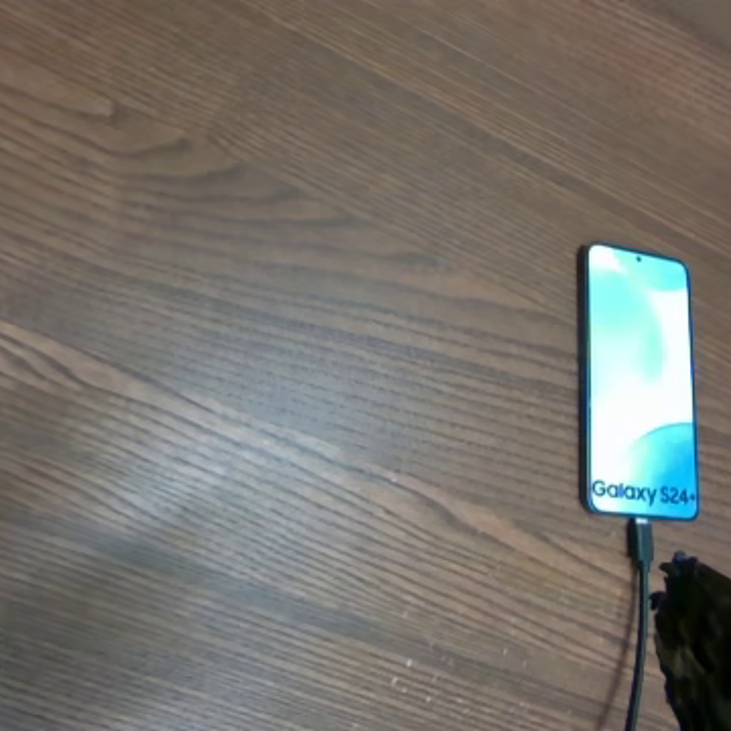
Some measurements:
fingers to the phone @ (640, 484) forward along the tool axis: 23.0 centimeters
L/R offset from the jaws to the phone @ (640, 484): 18.7 centimeters to the right
